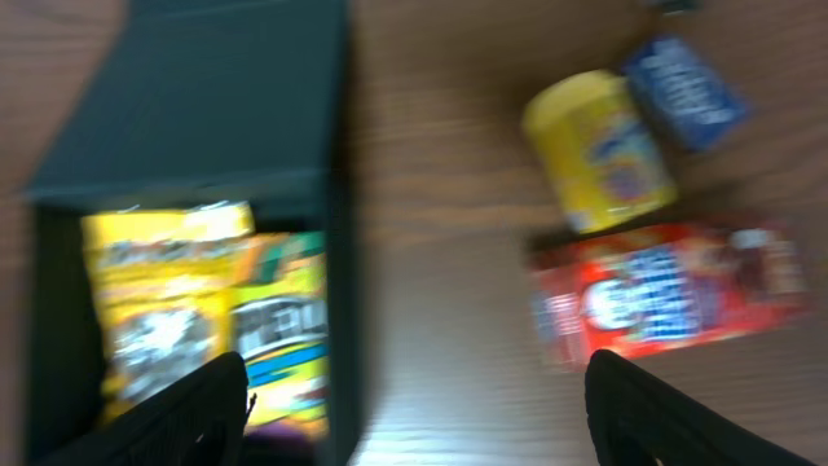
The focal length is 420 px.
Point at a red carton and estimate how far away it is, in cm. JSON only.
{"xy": [673, 291], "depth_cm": 24.7}
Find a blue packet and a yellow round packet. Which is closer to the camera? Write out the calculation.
Blue packet: pixel (683, 88), depth ≈ 27.5 cm
Yellow round packet: pixel (598, 143), depth ≈ 24.9 cm
Compare the depths: 24.9 < 27.5
Answer: yellow round packet
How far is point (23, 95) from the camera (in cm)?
36.5
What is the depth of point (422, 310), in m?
0.308
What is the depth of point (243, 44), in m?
0.320
